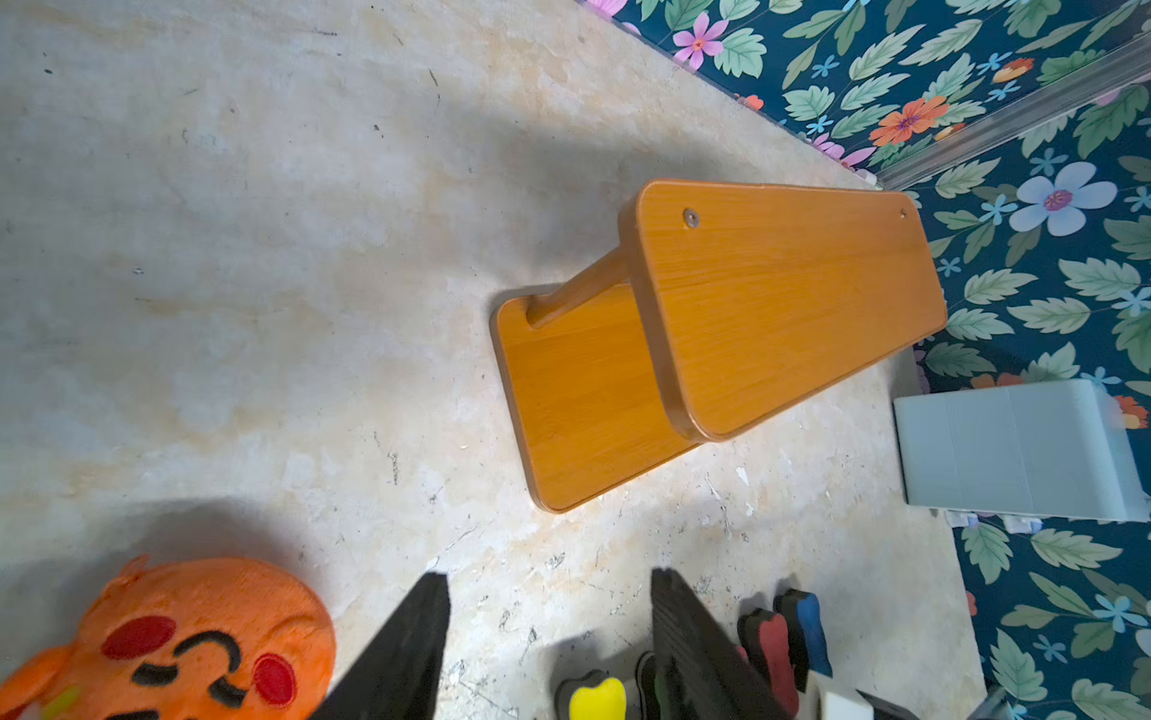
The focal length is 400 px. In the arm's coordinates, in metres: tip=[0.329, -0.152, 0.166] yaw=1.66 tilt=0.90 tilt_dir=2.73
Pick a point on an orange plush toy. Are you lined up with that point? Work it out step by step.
Orange plush toy: pixel (205, 638)
Spot straight below the gripper: (414, 533)
Gap right in the picture ≈ -0.078 m
Gap up in the picture ≈ -0.024 m
Picture right, in the arm's axes = (cos(yaw), sin(yaw)) = (cos(1.66), sin(1.66)) = (-0.089, 0.996)
Picture up, in the arm's axes = (-sin(yaw), cos(yaw)) = (-0.996, -0.089)
Move = gap right × picture right + gap up × picture up = -0.078 × (-0.089, 0.996) + (-0.024) × (-0.996, -0.089) = (0.031, -0.076) m
Goal = tip + move = (0.329, -0.152) + (0.031, -0.076) = (0.360, -0.228) m
Length of the move = √(0.031² + (-0.076)²) = 0.082 m
Lined up (within 0.02 m)? 0.082 ≥ 0.02, so no
